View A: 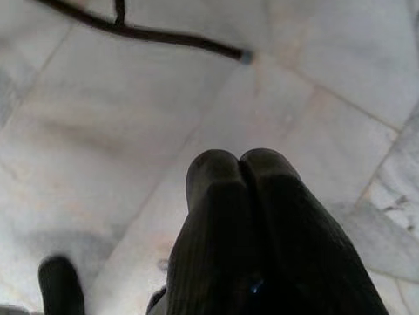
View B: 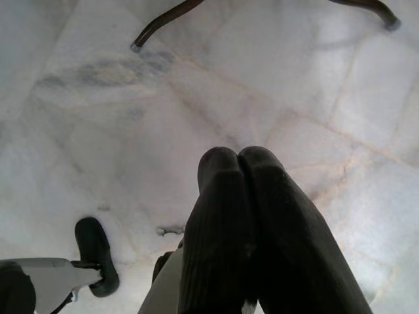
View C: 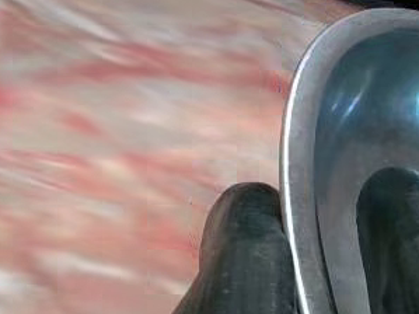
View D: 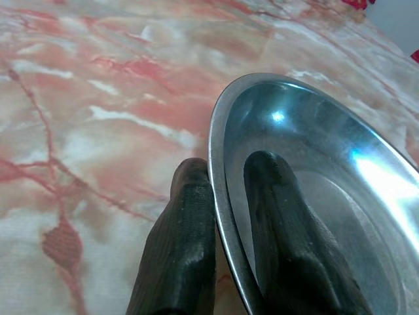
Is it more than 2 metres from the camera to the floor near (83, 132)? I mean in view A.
no
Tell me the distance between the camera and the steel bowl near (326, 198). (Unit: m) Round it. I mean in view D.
0.18 metres
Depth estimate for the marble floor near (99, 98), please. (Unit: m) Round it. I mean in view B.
0.68 metres
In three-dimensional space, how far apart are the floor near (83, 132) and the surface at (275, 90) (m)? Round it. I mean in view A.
0.37 metres
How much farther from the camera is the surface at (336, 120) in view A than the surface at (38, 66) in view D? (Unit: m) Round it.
0.47 metres
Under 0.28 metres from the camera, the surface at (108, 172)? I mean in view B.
no
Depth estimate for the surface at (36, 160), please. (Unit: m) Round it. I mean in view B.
0.68 metres
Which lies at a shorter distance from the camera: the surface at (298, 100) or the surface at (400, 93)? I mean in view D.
the surface at (298, 100)
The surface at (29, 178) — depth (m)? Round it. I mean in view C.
0.28 metres
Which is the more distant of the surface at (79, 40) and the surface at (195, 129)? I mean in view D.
the surface at (79, 40)
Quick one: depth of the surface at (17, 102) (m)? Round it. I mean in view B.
0.70 metres
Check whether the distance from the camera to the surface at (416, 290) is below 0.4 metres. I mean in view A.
no
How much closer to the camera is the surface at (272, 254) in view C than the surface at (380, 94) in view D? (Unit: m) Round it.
0.28 metres
